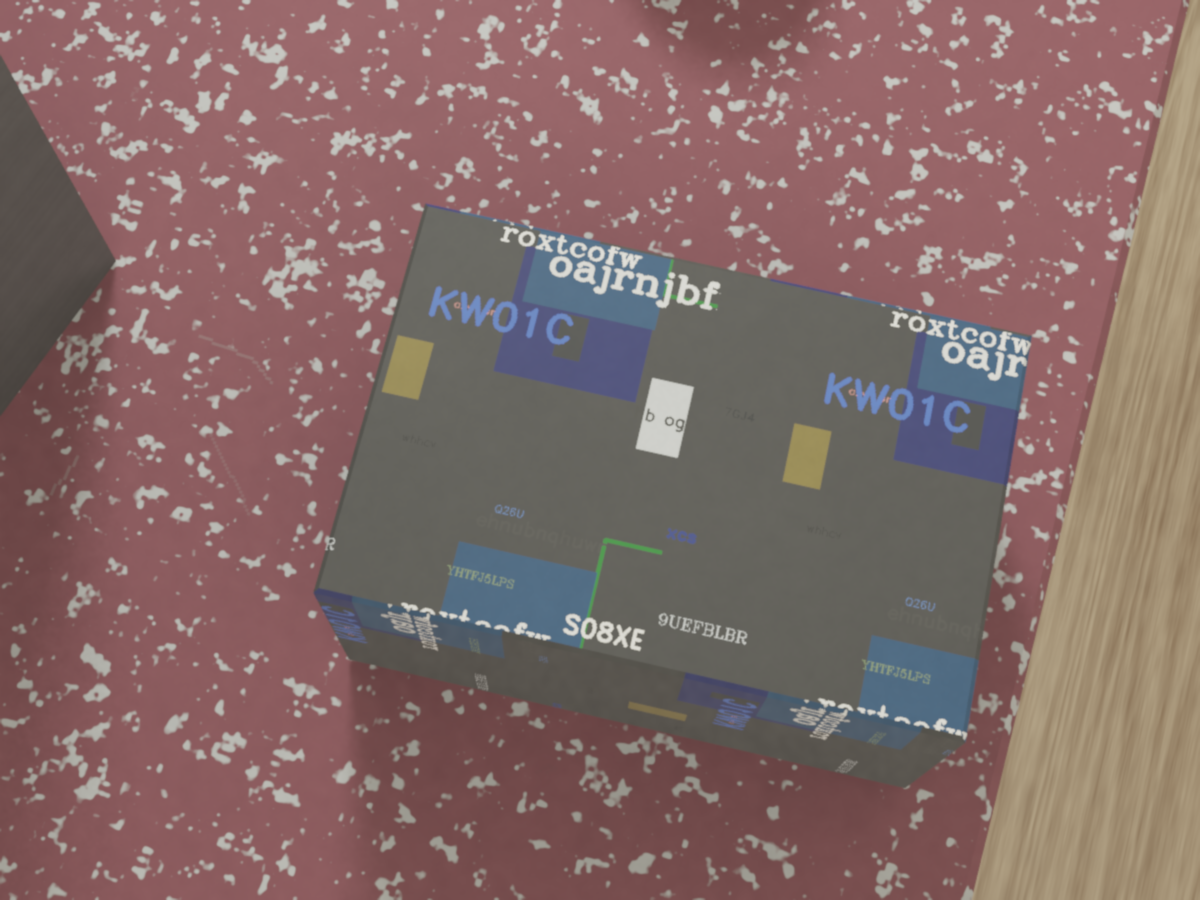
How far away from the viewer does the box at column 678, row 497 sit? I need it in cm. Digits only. 28.6
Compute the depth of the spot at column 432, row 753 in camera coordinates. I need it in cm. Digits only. 32.4
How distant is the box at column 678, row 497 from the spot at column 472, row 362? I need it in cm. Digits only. 4.0
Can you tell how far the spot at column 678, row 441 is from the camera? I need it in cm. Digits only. 28.9
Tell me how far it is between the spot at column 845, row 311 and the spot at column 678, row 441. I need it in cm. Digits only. 3.6
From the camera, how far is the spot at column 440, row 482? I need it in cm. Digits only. 28.6
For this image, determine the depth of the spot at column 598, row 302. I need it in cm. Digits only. 29.6
